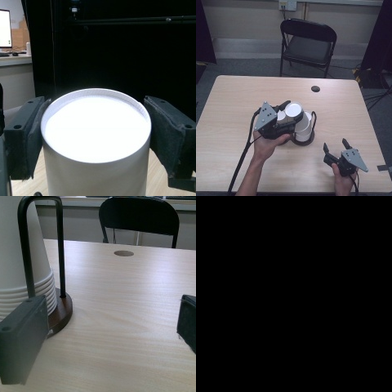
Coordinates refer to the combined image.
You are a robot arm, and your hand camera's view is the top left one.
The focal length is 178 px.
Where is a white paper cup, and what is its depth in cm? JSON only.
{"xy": [96, 143], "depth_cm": 7.9}
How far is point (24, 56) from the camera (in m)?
1.636
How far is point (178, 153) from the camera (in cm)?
7.3
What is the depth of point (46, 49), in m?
1.423
